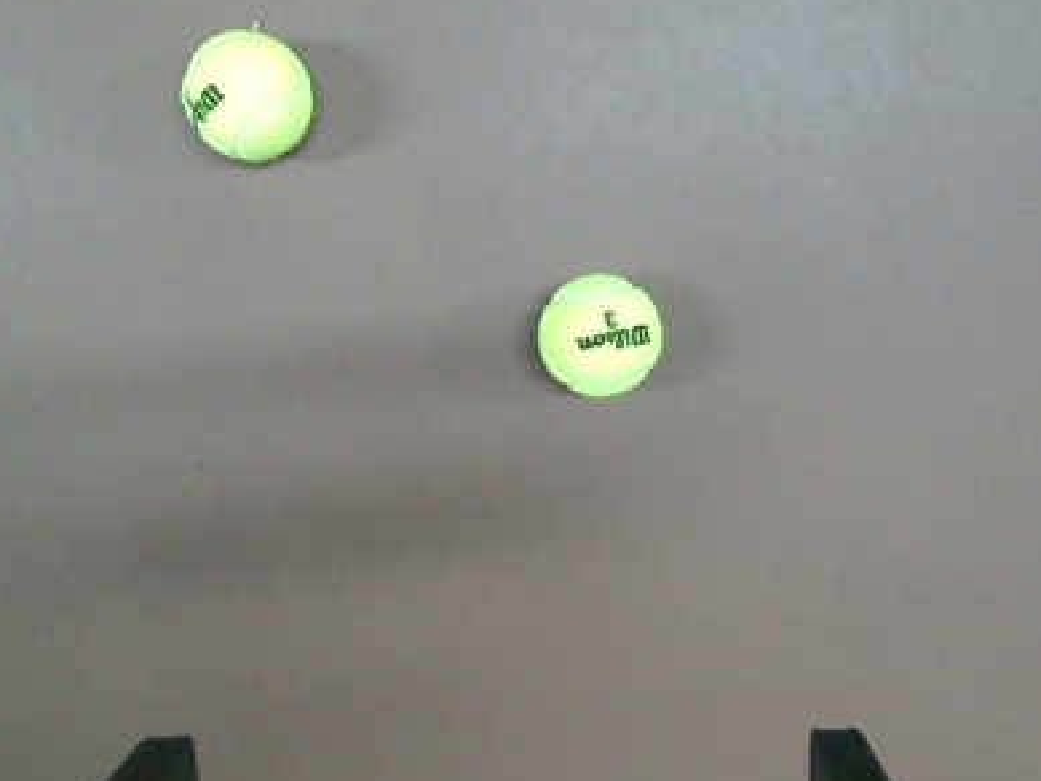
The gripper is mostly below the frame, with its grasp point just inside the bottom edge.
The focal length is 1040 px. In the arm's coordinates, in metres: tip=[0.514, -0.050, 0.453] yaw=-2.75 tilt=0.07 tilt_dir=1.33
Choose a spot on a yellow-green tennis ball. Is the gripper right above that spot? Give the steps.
Yellow-green tennis ball: pixel (600, 327)
Spot straight below the gripper: (577, 356)
Gap right in the picture ≈ 0.013 m
Gap up in the picture ≈ 0.015 m
Picture right, in the arm's axes = (cos(yaw), sin(yaw)) = (cos(-2.75), sin(-2.75)) = (-0.924, -0.382)
Picture up, in the arm's axes = (-sin(yaw), cos(yaw)) = (0.382, -0.924)
Move = gap right * picture right + gap up * picture up = 0.013 * (-0.924, -0.382) + 0.015 * (0.382, -0.924) = (-0.006, -0.019) m
New position = tip + move = (0.514, -0.050) + (-0.006, -0.019) = (0.508, -0.069) m
Distance to move = sqrt((-0.006)^2 + (-0.019)^2) = 0.01992 m
Lined up (within 0.02 m)? 0.01992 < 0.02, so yes
